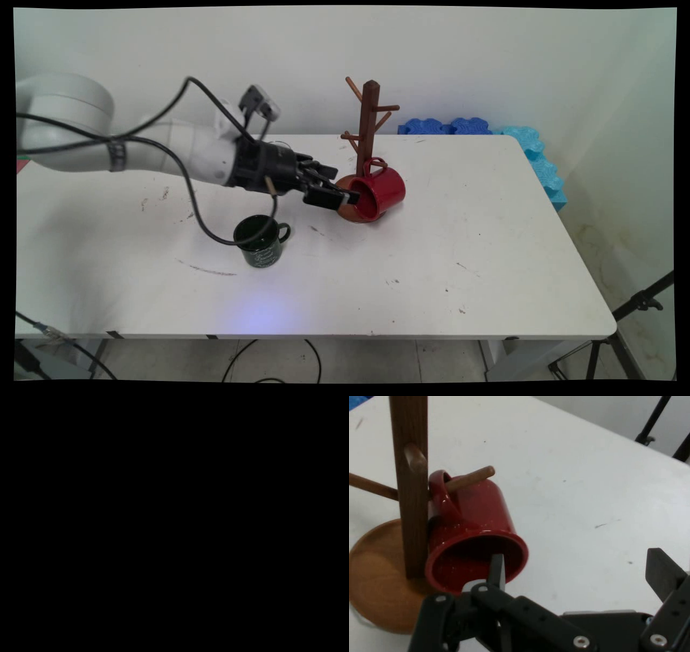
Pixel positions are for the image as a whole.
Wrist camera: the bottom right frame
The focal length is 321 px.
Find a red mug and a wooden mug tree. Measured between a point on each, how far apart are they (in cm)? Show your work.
Red mug: at (473, 529), depth ≈ 27.4 cm
Wooden mug tree: at (408, 475), depth ≈ 24.2 cm
Offset across the image ≈ 6.0 cm
Depth offset = 27.4 − 24.2 = 3.2 cm
Total distance = √(offset across the image² + depth offset²) = √(6.0² + 3.2²) = 6.8 cm
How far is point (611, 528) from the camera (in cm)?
49.2
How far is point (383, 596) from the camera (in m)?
0.34
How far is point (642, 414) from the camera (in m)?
1.03
